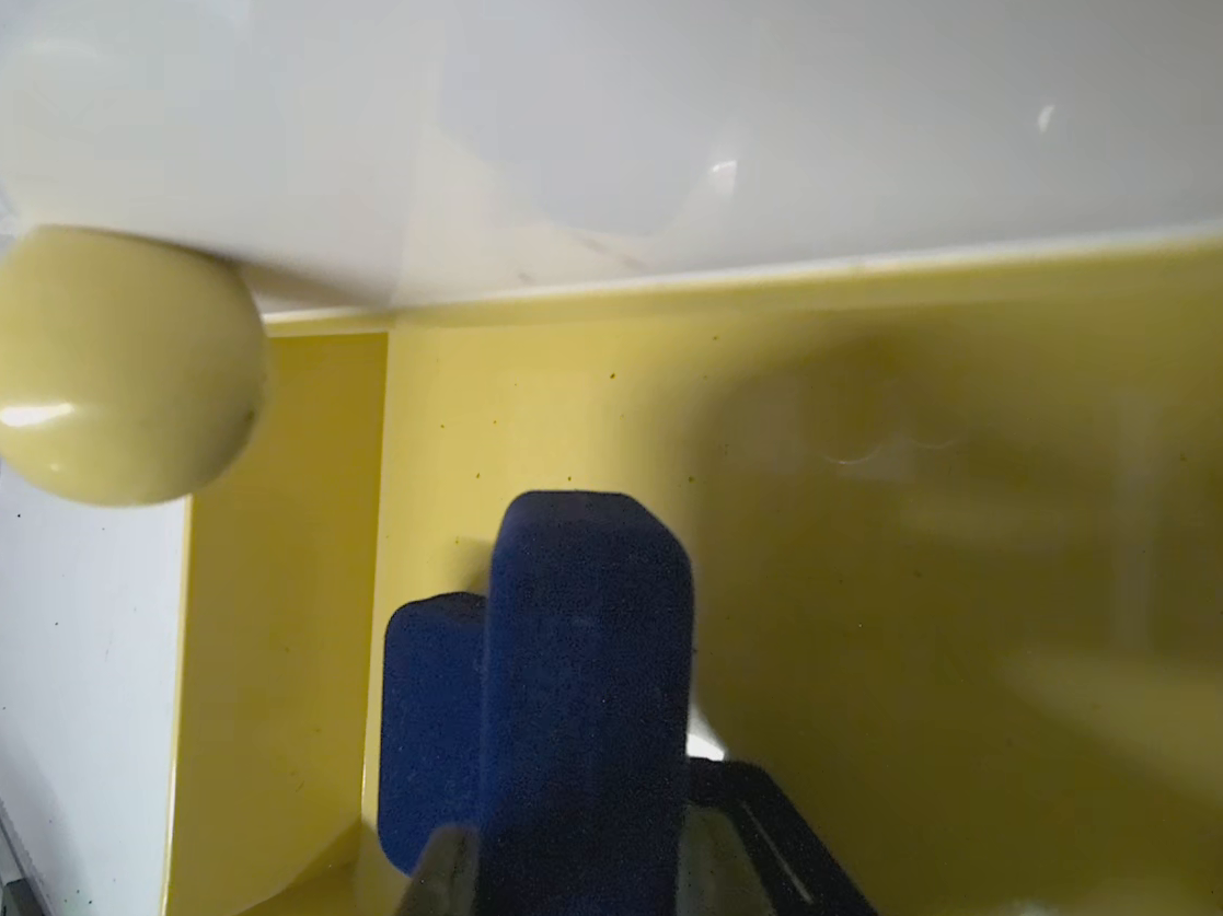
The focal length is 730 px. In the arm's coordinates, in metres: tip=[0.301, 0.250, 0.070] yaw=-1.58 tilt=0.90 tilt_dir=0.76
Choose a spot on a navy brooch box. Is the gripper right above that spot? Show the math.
Navy brooch box: at (591, 738)
Going straight down, the gripper lands at: (730, 755)
Gap right in the picture ~ 0.017 m (measured parallel to the ground, though from here the point appears left of the landing spot)
Gap up in the picture ~ 0.017 m
Picture right, in the arm's axes = (cos(yaw), sin(yaw)) = (cos(-1.58), sin(-1.58)) = (-0.009, -1.000)
Picture up, in the arm's axes = (-sin(yaw), cos(yaw)) = (1.000, -0.009)
Move = gap right * picture right + gap up * picture up = 0.017 * (-0.009, -1.000) + 0.017 * (1.000, -0.009) = (0.017, -0.017) m
Target = tip + move = (0.301, 0.250) + (0.017, -0.017) = (0.318, 0.233) m
Length of the move = sqrt(0.017**2 + (-0.017)**2) = 0.024 m
Lined up (within 0.02 m)? 0.024 >= 0.02, so no
